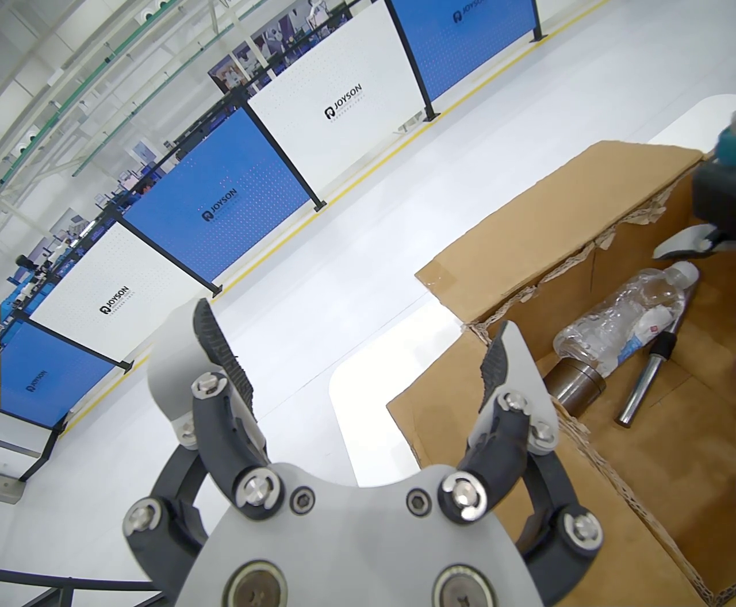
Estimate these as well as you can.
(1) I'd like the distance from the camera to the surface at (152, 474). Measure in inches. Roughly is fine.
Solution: roughly 65 in
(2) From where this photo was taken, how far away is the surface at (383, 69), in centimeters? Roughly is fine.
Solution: roughly 231 cm
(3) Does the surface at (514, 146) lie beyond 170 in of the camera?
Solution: no
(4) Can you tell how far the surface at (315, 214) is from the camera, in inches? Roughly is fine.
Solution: roughly 108 in
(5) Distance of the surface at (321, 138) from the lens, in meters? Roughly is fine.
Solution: roughly 2.46 m
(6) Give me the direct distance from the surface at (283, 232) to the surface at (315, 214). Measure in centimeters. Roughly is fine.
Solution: roughly 40 cm
